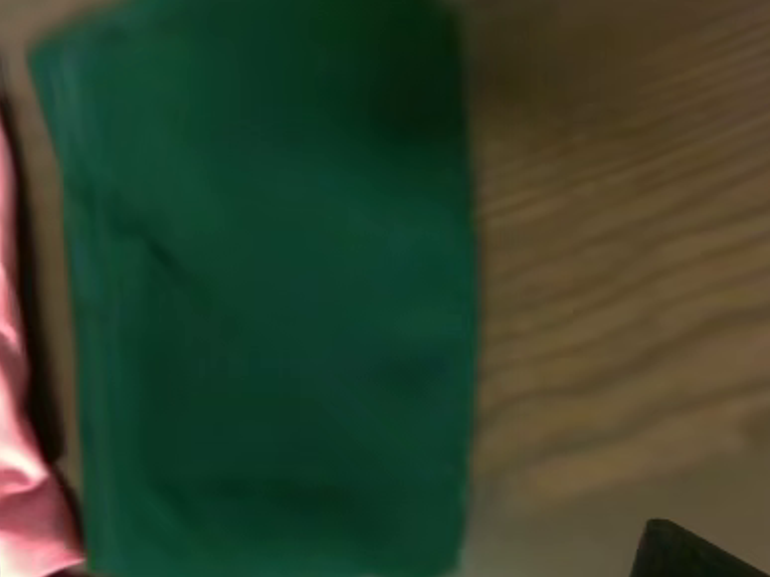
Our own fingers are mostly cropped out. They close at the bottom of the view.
> In this wrist-cam shot, is the green garment at (x=253, y=94) right of the fingers?
no
> Teleop check: in the wrist view, should I jog up or down to line up with the green garment at (x=253, y=94), and how far in cm? Round it. Answer in a sentence.
The vertical component of the green garment at (x=253, y=94)'s offset from the gripper axis, in the wrist image, is 5 centimeters up.
> What's the approach distance from the fingertips to the green garment at (x=253, y=94) in cm? Round it. Answer in a sentence.
The axial distance from the jaws to the green garment at (x=253, y=94) is 20 centimeters.
